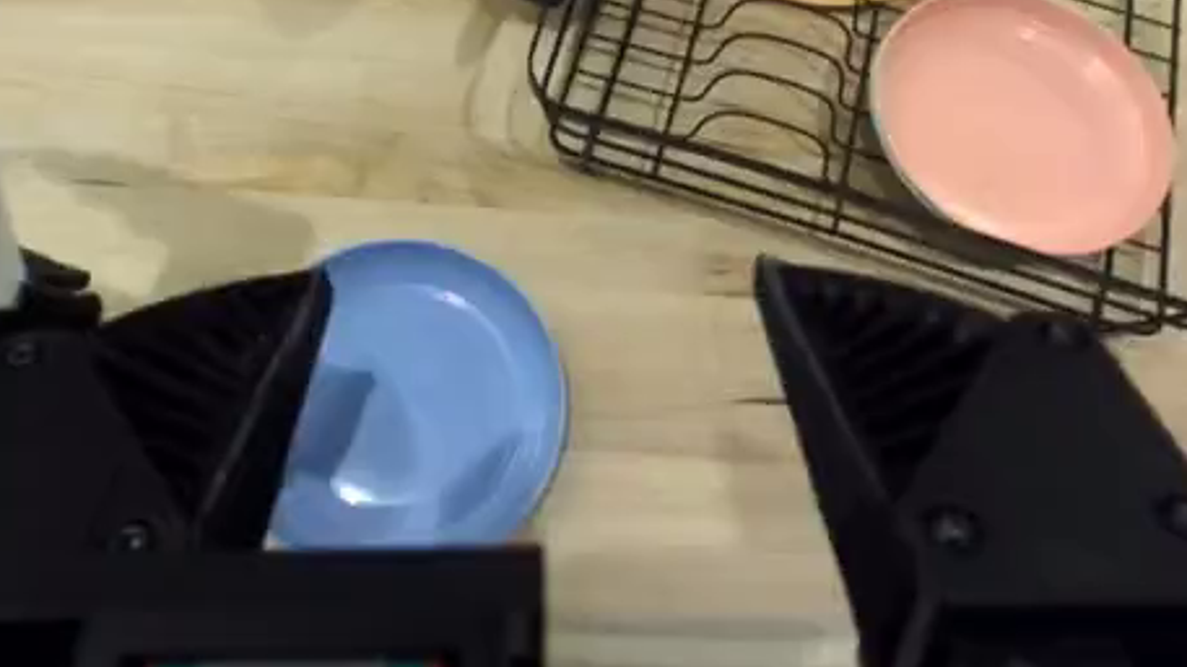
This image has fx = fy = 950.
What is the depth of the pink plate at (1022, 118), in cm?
53.9
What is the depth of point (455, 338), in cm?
52.6
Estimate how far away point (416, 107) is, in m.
0.584
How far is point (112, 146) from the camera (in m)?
0.562
